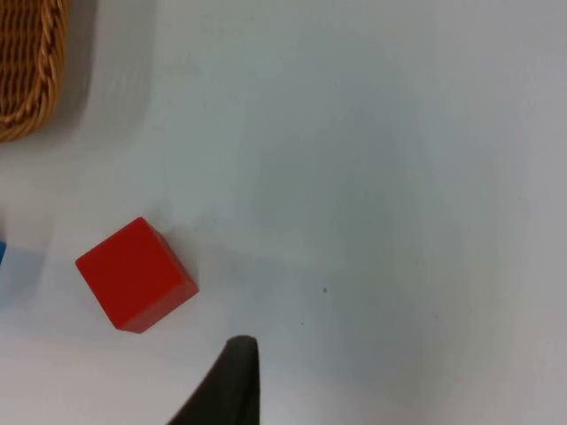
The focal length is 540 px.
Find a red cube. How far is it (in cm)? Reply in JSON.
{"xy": [135, 274], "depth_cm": 32.0}
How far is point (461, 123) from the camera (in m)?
0.394
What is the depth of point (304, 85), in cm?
40.6
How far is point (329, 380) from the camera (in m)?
0.349
